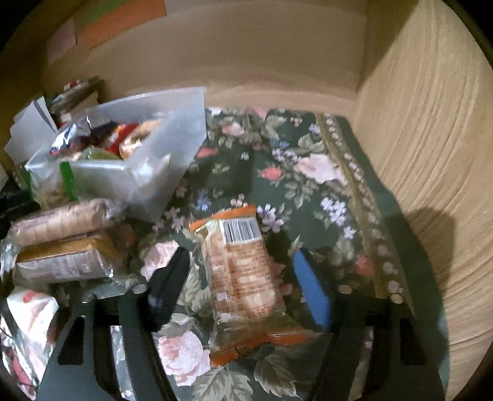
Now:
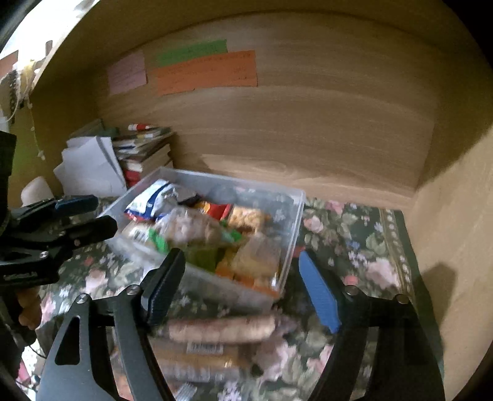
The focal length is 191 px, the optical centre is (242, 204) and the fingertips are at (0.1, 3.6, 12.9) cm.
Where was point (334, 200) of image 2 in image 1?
[257, 106]
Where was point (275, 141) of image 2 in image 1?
[188, 60]
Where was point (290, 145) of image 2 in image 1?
[203, 59]
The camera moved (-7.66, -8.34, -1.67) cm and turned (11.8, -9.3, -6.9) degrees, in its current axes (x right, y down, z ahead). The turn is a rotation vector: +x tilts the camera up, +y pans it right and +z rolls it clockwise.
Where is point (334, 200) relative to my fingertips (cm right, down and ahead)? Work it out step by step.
In image 1: (257, 106)
Lens distortion: too large to triangulate
Estimated depth ≈ 32.5 cm
Right of the camera ≈ 17.1 cm
Down from the camera ≈ -0.9 cm
From the fingertips = (right, down, depth) - fingertips = (17.1, -0.9, 32.5) - (0.1, 3.6, 12.9) = (17.0, -4.5, 19.6) cm
Between the fingers? no
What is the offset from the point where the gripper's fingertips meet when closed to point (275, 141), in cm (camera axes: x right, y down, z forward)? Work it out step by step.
In image 1: (188, 60)
Lens distortion: too large to triangulate
Estimated depth ≈ 31.0 cm
Right of the camera ≈ 5.7 cm
Down from the camera ≈ -10.8 cm
From the fingertips = (right, down, depth) - fingertips = (5.7, -10.8, 31.0) - (0.1, 3.6, 12.9) = (5.6, -14.4, 18.1) cm
Between the fingers? no
